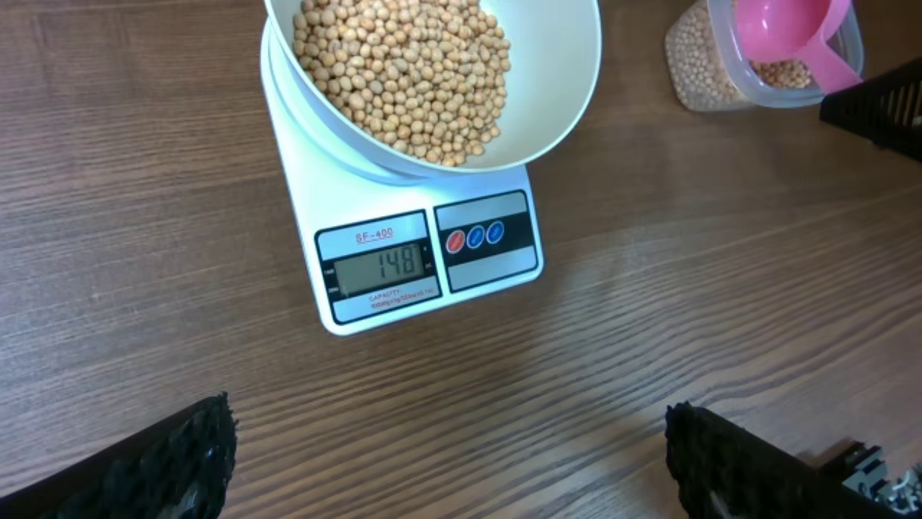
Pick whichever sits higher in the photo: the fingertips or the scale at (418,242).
the scale at (418,242)

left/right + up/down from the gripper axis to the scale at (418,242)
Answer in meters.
0.027 meters to the left; 0.044 meters down

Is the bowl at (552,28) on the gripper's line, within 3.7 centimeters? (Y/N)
N

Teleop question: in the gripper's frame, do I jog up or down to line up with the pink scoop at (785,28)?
up

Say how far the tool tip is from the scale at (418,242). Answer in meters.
0.197 meters

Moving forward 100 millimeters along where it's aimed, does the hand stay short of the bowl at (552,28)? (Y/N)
Y

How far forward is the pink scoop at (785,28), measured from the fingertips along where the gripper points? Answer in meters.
0.328 meters

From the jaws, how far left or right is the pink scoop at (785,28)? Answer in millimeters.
248 millimeters to the right

